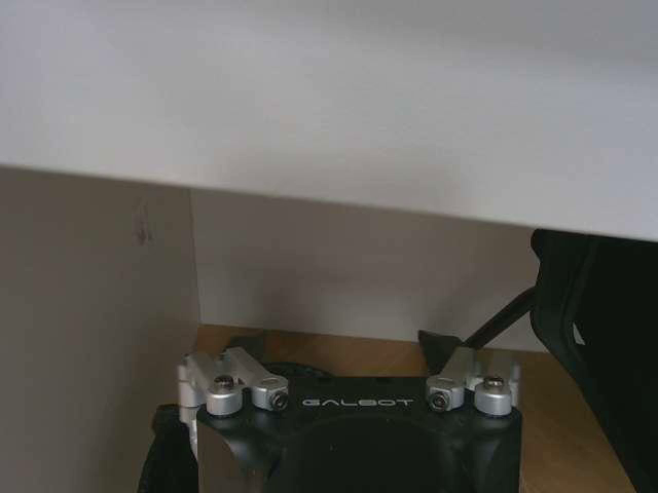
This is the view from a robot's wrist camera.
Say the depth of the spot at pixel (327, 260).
68.6 centimeters

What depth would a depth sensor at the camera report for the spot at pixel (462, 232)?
66.5 centimeters

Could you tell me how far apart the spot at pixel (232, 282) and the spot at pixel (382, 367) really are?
30.7 centimeters

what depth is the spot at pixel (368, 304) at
73.0 centimeters

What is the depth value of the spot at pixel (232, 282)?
71.0 centimeters

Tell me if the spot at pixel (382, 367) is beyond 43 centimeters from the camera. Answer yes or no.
yes

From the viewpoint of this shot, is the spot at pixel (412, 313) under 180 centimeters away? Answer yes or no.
yes

